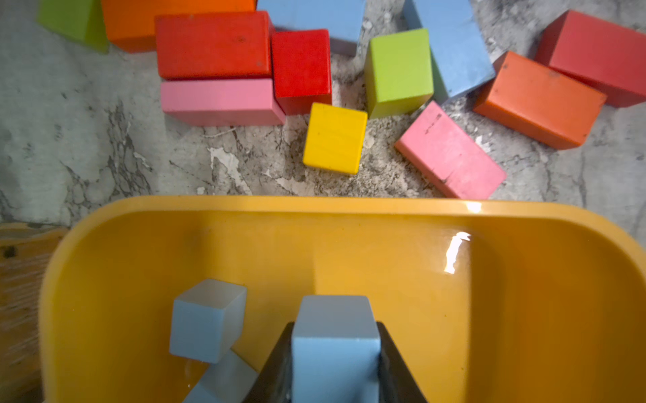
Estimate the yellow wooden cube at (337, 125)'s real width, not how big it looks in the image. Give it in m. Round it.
Roughly 0.03 m.
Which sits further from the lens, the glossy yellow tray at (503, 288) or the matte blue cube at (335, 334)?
The glossy yellow tray, I'd say.
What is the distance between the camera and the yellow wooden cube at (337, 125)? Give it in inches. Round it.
Its depth is about 4 in.
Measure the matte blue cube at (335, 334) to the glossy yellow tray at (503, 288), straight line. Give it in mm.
Roughly 123 mm.
